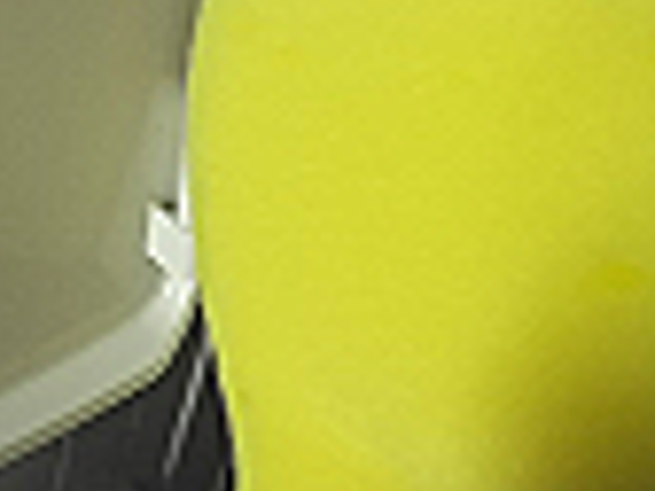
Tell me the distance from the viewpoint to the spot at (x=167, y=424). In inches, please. about 35.4 inches
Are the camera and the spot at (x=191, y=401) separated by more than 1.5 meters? no
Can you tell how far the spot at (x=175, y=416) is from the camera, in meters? about 0.901 meters
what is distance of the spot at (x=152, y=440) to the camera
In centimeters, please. about 89.3 centimeters
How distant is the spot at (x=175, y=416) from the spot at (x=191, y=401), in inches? about 1.0 inches
